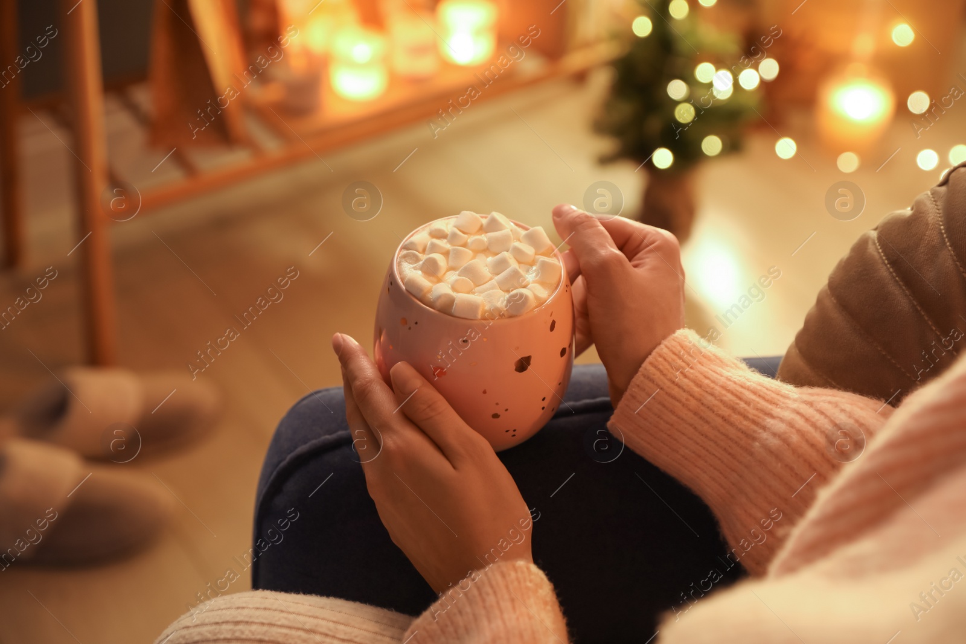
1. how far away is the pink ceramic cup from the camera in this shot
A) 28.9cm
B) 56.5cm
B
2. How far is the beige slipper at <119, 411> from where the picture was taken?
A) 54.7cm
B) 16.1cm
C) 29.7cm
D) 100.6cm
D
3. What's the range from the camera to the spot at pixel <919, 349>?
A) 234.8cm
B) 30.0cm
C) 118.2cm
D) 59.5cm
D
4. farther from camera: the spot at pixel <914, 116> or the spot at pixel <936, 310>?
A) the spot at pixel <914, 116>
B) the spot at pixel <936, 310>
A
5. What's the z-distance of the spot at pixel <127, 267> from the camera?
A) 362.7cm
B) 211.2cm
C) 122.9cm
C
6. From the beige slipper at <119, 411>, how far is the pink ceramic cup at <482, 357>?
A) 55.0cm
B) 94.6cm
A
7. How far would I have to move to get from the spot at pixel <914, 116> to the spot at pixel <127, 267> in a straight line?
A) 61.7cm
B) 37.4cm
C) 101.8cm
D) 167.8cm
C
